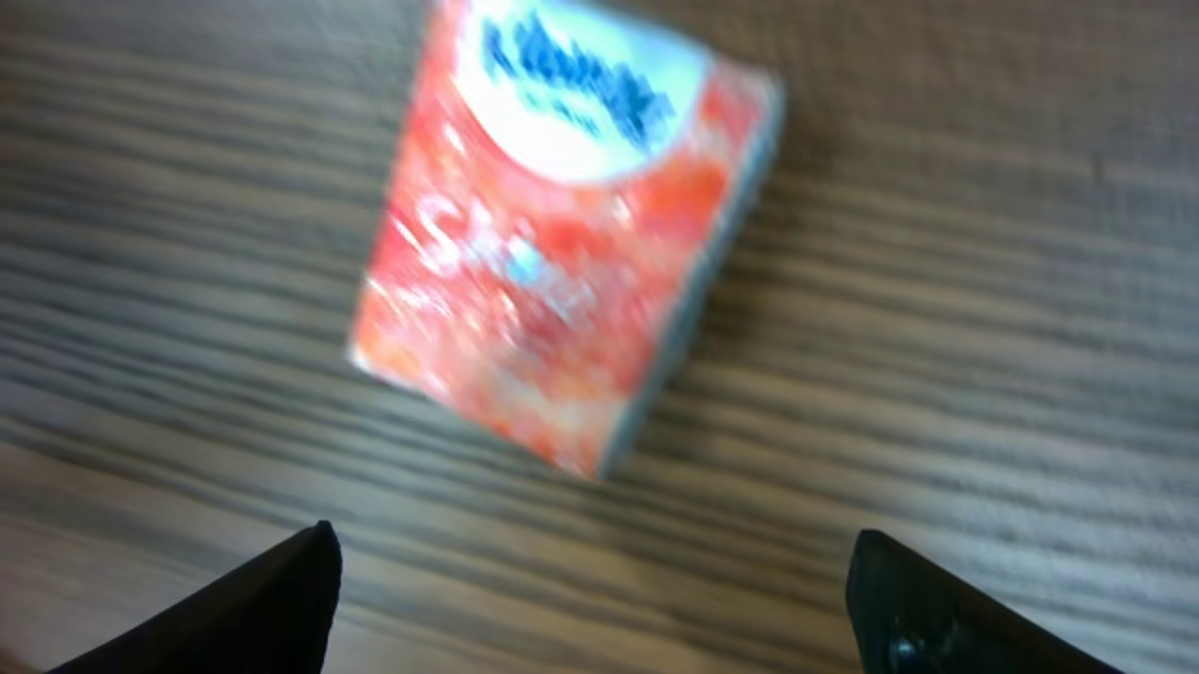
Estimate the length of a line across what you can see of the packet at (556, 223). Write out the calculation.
Actual size ≈ 5.5 cm
Edges: (399, 154), (706, 289)
Size in the image = √((706 − 399)² + (289 − 154)²) = 335 px
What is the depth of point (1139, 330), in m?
0.107
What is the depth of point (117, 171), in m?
0.140
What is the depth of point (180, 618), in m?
0.064
